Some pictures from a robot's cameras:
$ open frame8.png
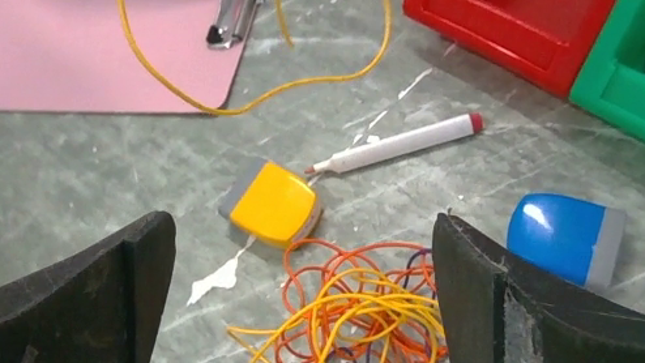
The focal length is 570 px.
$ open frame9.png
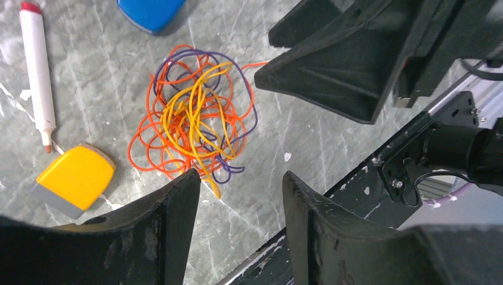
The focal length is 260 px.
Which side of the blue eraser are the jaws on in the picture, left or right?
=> right
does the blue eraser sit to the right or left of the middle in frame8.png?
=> right
